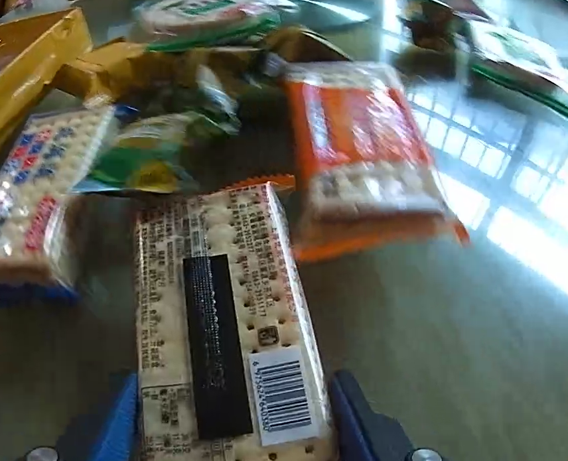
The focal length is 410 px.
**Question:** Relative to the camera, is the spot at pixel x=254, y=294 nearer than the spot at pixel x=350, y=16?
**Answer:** yep

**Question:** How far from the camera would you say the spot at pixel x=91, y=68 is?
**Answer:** 20.4 centimetres

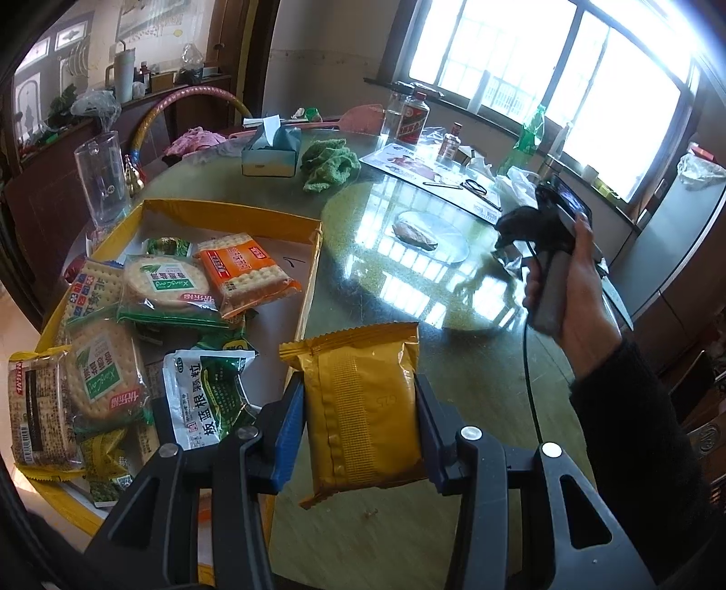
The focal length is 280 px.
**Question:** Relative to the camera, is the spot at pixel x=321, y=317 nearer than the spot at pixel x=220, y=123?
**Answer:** yep

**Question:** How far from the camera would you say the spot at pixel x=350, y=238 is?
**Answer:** 35.0 centimetres

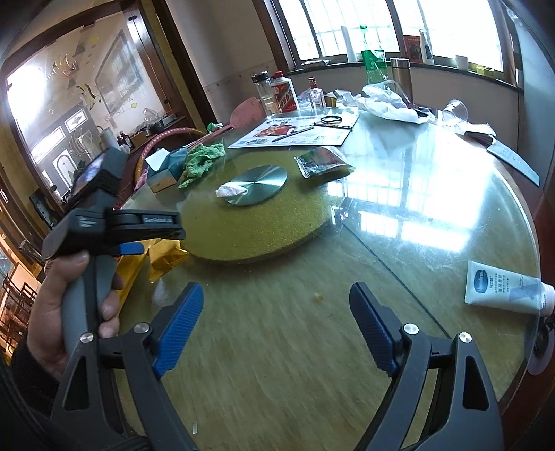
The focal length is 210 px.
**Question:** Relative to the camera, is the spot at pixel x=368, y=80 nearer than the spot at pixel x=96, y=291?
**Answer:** nope

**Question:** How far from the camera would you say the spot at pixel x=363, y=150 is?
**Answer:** 37.2 centimetres

